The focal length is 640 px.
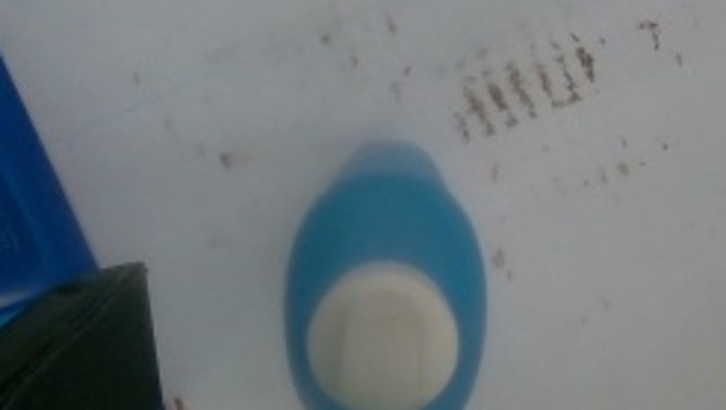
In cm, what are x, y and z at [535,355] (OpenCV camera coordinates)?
(9.0, 7.9, 32.8)

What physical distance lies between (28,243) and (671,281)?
1.004 ft

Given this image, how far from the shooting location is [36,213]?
0.296 m

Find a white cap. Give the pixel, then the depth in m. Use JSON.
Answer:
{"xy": [388, 320], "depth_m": 0.135}

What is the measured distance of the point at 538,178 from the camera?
31.6cm

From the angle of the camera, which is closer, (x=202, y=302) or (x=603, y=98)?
(x=603, y=98)

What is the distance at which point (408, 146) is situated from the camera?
31.7cm

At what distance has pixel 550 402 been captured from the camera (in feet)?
1.087

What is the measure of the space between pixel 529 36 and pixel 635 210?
0.330 feet

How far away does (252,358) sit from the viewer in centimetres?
33.5

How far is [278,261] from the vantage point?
32.8cm

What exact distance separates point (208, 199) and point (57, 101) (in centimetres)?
8.7

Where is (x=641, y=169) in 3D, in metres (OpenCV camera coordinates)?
(0.138, -0.017, 0.313)

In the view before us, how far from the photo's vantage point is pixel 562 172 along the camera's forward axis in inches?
12.40

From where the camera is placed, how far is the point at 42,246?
0.954 ft

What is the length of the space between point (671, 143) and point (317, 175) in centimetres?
17.4
